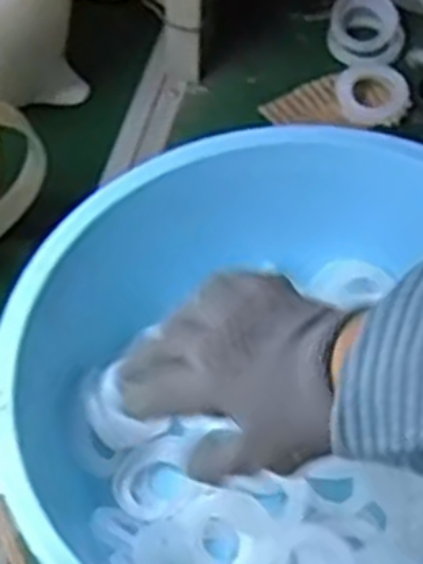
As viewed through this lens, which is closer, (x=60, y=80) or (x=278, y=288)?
(x=278, y=288)

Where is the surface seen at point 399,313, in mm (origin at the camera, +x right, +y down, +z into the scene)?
(78, 14, 409)

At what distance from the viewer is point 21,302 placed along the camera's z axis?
2.008 ft

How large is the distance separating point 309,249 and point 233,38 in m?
0.307

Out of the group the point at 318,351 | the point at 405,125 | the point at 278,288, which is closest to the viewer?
the point at 318,351

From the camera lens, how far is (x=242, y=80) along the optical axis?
2.960 feet

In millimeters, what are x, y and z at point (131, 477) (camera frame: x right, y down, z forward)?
(-57, 140, 671)

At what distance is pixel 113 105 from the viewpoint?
35.24 inches

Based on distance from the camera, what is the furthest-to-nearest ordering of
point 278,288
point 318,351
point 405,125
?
point 405,125 → point 278,288 → point 318,351

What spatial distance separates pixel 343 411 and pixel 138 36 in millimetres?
601

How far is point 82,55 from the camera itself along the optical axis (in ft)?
3.027

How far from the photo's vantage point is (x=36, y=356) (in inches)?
24.12

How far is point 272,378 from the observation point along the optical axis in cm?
43.9

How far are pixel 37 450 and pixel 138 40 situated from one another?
478 mm

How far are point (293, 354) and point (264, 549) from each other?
22.7cm

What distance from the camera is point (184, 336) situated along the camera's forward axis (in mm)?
502

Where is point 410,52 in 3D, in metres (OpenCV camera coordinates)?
(0.180, -0.208, 0.934)

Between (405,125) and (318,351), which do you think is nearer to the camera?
(318,351)

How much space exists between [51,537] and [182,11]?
1.616 ft

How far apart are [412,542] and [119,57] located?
533 millimetres

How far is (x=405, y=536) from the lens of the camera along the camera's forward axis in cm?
61.3

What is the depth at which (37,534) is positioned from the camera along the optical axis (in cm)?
52.4
